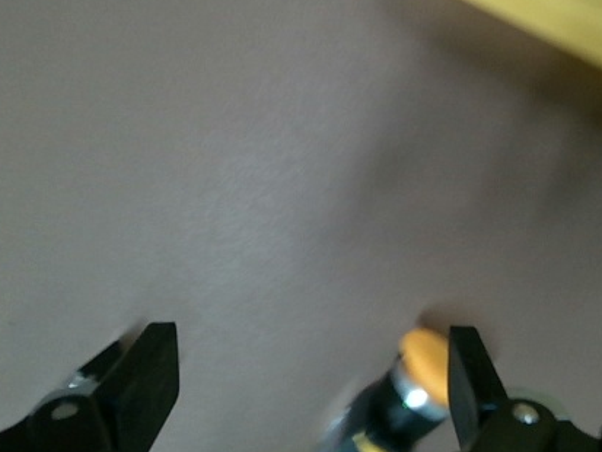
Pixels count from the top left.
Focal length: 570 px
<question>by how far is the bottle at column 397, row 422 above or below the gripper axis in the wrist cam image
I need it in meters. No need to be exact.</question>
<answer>Down 0.06 metres.</answer>
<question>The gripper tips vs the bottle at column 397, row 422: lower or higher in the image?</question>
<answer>Higher.</answer>
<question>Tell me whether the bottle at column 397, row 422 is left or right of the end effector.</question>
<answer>Right.</answer>
